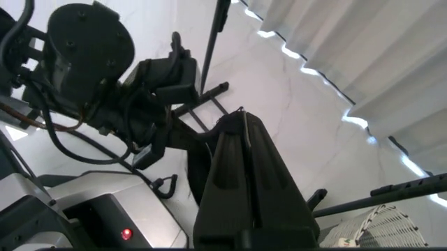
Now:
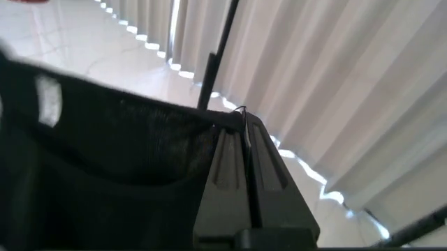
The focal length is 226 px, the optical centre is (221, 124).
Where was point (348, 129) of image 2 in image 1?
[395, 46]
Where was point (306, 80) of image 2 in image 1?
out of view
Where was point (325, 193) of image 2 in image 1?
[348, 116]
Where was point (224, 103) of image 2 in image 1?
[244, 11]
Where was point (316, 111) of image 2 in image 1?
[359, 21]
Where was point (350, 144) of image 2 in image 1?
[393, 65]
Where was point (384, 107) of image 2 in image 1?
out of view
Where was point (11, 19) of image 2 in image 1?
out of view
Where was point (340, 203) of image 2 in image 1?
[363, 128]
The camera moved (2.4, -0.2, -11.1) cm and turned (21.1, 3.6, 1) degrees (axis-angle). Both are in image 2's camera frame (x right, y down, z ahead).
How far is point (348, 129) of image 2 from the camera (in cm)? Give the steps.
In image 1: (395, 46)
Lens distortion: too large to triangulate
Estimated depth ≈ 120.4 cm
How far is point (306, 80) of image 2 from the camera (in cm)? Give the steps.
In image 1: out of view, so can't triangulate
Estimated depth ≈ 128.1 cm
